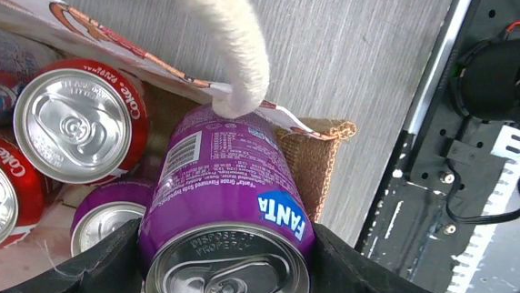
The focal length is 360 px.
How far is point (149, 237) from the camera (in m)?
0.115
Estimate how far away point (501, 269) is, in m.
0.364
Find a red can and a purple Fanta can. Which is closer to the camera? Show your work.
Red can: at (80, 122), depth ≈ 16.7 cm
Purple Fanta can: at (225, 237), depth ≈ 10.7 cm
Compare the depths: 10.7 < 16.7
Closer to the camera: purple Fanta can
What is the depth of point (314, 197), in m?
0.152
